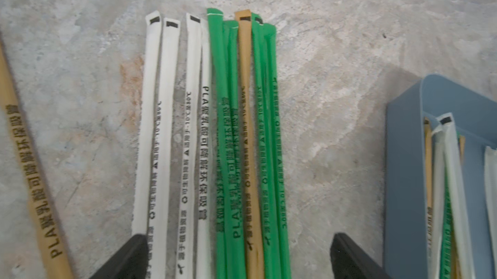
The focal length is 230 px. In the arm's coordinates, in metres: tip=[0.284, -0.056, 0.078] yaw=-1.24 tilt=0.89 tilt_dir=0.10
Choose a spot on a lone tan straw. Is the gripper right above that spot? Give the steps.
Lone tan straw: at (20, 144)
Spot straight below the gripper: (217, 230)
Offset right in the picture ≈ -0.119 m
Offset up in the picture ≈ 0.046 m
Picture right, in the arm's axes = (cos(yaw), sin(yaw)) = (cos(-1.24), sin(-1.24)) = (0.325, -0.946)
Picture up, in the arm's axes = (-sin(yaw), cos(yaw)) = (0.946, 0.325)
Move = offset right × picture right + offset up × picture up = -0.119 × (0.325, -0.946) + 0.046 × (0.946, 0.325) = (0.005, 0.128) m
Goal = tip + move = (0.284, -0.056) + (0.005, 0.128) = (0.289, 0.072) m
Distance to move = √(0.005² + 0.128²) = 0.128 m
Lined up (within 0.02 m)? 0.128 ≥ 0.02, so no
